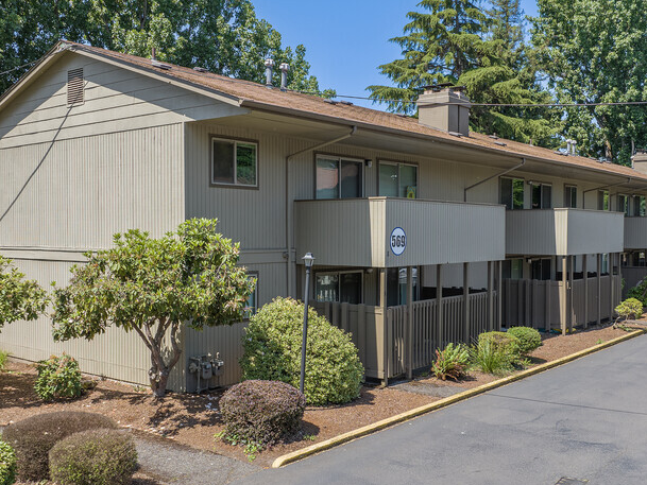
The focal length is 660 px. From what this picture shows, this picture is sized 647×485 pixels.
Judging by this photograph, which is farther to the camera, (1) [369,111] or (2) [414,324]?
(1) [369,111]

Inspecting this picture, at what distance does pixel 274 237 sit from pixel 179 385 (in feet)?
12.4

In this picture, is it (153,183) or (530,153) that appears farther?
(530,153)

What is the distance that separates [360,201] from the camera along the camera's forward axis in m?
14.1

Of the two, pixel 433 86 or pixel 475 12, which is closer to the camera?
pixel 433 86

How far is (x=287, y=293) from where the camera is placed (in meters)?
14.8

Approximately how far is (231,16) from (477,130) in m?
16.2

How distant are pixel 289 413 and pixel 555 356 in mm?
10402

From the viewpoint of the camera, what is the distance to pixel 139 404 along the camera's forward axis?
12.3 metres

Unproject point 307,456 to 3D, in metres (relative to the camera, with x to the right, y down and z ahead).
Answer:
(-0.24, 3.26, 9.95)

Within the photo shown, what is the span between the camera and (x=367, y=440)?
10789 millimetres

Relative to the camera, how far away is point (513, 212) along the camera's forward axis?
21.7 m

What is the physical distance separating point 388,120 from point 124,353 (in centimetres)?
1076

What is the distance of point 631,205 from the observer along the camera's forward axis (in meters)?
32.8

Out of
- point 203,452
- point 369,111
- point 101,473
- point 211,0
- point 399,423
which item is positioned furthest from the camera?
point 211,0

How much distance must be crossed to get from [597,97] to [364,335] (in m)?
41.8

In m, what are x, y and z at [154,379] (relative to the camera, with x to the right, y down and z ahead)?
(-3.22, 2.61, 12.45)

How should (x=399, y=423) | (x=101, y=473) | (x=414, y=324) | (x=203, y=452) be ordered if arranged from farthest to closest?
(x=414, y=324)
(x=399, y=423)
(x=203, y=452)
(x=101, y=473)

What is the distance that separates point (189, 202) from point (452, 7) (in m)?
31.7

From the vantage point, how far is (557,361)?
1734 centimetres

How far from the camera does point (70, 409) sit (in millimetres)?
12253

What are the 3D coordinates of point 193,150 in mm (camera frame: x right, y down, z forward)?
(-2562, -1823, 12959)

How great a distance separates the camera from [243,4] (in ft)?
131
